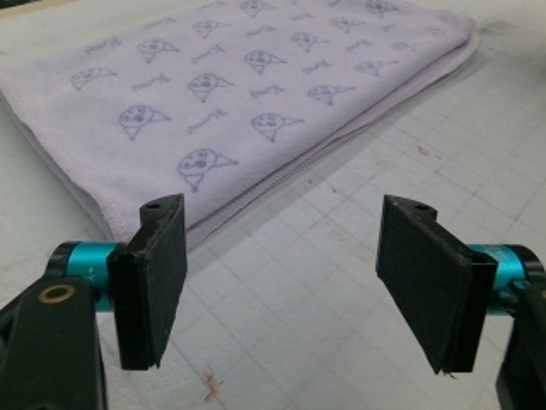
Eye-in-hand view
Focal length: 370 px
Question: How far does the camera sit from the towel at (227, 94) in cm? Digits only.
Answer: 23.5

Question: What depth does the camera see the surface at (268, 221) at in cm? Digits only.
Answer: 19.2

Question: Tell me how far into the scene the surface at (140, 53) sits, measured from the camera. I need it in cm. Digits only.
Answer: 25.7

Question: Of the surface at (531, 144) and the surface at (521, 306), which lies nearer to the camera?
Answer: surface at (521, 306)

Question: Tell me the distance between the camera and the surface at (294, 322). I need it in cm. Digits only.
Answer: 15.8

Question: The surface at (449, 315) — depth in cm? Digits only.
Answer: 7.5

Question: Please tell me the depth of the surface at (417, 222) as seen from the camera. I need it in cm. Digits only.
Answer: 9.0

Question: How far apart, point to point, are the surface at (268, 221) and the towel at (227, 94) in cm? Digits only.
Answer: 9.3

